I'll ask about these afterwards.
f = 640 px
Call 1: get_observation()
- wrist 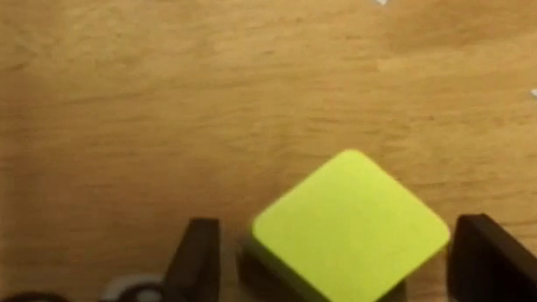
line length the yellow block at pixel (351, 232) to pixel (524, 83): 7.8 centimetres
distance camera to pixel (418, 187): 19.1 centimetres
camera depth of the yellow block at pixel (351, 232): 16.4 centimetres
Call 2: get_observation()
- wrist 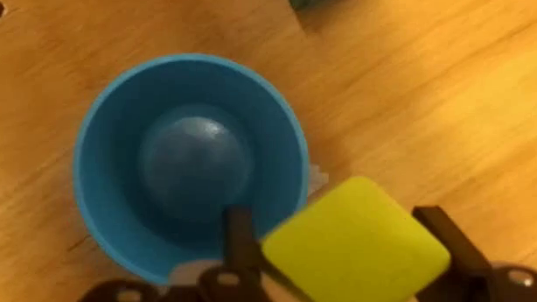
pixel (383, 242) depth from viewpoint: 14.8 centimetres
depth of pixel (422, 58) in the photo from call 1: 19.9 centimetres
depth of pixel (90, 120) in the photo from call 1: 18.6 centimetres
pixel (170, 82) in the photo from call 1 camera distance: 19.0 centimetres
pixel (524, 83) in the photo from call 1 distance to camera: 20.1 centimetres
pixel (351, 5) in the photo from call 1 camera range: 20.0 centimetres
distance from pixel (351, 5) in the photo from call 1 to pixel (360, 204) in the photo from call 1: 6.7 centimetres
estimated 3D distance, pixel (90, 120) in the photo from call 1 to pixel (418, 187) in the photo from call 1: 9.8 centimetres
